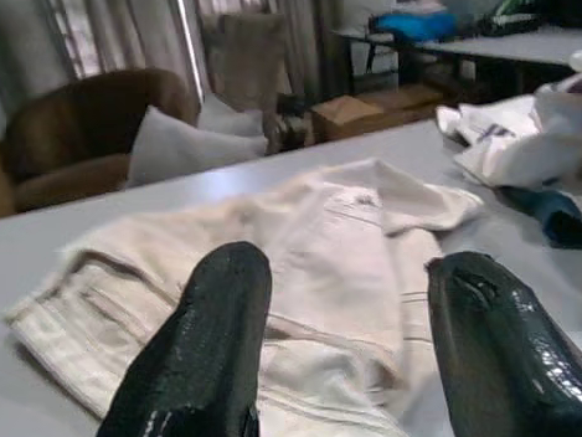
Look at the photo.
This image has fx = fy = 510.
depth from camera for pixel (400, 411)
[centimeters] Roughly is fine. about 27 centimeters
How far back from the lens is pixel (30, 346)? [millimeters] about 364 millimeters
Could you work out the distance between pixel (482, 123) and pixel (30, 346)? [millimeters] about 591 millimeters
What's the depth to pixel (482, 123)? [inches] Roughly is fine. about 27 inches
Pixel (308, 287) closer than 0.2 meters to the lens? no
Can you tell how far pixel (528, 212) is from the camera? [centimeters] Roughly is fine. about 50 centimeters
